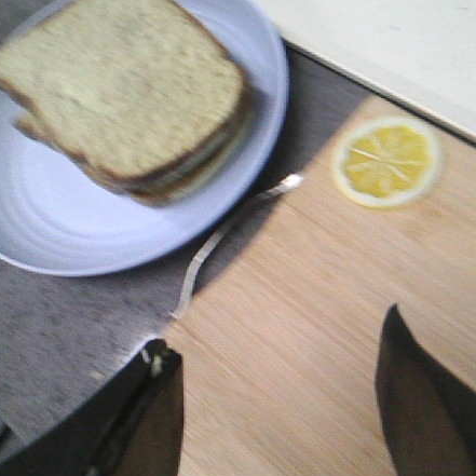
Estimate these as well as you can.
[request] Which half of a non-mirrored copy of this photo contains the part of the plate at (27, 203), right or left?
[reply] left
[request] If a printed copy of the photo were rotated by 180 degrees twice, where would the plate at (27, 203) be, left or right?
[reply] left
